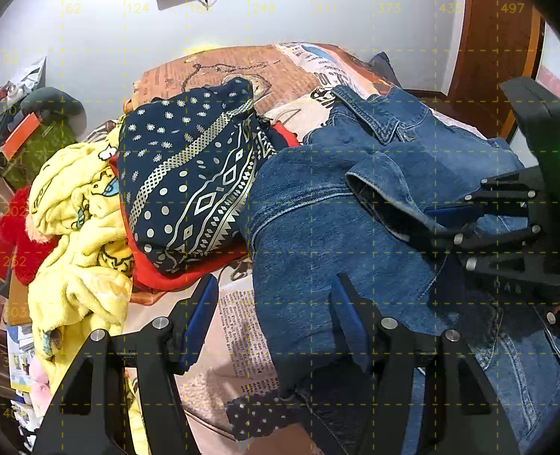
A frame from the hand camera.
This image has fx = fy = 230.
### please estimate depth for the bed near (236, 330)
about 7.5 inches

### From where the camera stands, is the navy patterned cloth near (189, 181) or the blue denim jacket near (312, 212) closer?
the blue denim jacket

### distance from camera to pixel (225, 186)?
about 8.9 inches

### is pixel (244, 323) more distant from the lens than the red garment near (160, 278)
no

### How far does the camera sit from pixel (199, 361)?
about 7.0 inches

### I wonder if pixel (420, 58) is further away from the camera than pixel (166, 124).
yes

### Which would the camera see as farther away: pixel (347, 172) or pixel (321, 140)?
pixel (321, 140)

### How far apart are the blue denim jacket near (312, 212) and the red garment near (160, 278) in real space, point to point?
about 7.6 inches

